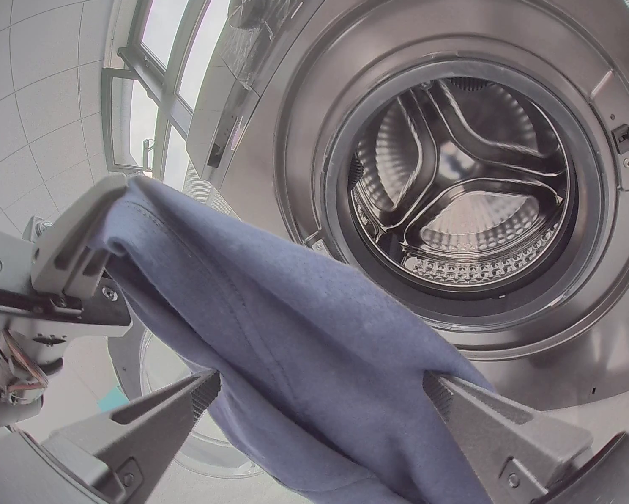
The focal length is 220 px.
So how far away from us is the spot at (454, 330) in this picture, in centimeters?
27.6 centimeters
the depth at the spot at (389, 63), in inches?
6.1 inches
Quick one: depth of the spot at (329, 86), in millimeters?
193 millimeters
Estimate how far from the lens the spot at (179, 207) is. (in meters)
0.084 meters
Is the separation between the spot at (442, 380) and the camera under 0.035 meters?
no
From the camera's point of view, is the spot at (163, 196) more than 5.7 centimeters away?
yes
